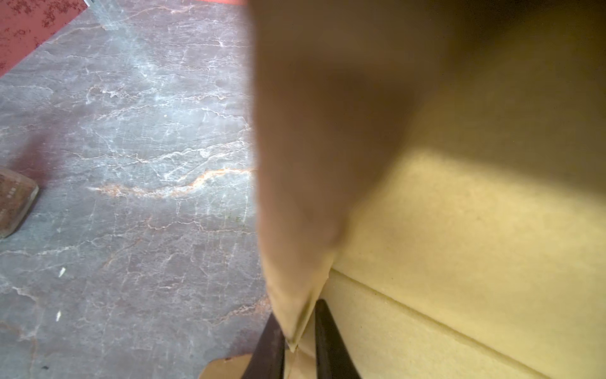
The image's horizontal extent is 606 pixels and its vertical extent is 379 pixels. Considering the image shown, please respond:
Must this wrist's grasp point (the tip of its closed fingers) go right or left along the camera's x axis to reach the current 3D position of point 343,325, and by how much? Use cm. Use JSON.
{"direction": "right", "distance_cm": 2.8}

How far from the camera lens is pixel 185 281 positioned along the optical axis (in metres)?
0.155

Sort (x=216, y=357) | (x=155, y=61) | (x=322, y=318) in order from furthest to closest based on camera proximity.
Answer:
(x=155, y=61)
(x=216, y=357)
(x=322, y=318)

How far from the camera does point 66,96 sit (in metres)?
0.246

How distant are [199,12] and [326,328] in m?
0.411

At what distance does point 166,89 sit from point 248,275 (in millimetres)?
223

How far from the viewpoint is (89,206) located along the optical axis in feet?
0.604

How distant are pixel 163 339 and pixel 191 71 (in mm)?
257

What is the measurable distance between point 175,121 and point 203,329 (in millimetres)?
186

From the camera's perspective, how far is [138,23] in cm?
31.0

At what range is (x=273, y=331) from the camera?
0.239ft

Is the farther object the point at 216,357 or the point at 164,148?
the point at 164,148

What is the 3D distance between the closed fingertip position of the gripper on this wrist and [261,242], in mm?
78

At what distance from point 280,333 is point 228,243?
0.106m

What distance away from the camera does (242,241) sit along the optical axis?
0.167 meters

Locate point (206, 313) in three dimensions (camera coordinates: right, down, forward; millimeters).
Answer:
(-64, 81, 146)

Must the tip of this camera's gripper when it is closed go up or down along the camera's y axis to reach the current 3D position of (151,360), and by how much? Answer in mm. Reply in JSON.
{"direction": "down", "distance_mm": 52}

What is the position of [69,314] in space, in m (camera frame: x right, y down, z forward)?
(-0.161, 0.082, 0.148)

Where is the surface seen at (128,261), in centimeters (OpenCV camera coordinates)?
(-13.1, 5.3, 16.3)

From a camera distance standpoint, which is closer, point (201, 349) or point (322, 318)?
point (322, 318)

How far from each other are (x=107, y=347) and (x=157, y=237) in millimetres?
70

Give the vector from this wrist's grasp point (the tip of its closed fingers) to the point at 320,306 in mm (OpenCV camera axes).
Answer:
(9, -6, -9)

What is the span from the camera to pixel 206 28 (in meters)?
0.299

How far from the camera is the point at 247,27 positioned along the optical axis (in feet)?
0.975

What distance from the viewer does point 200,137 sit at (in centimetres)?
21.4

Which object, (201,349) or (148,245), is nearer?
(201,349)

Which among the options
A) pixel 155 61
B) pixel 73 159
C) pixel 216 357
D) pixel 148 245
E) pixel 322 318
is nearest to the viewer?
pixel 322 318
